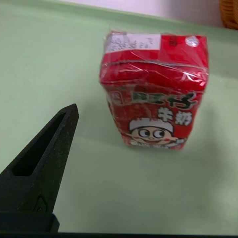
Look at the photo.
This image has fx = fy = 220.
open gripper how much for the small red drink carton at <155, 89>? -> around 1.7 inches
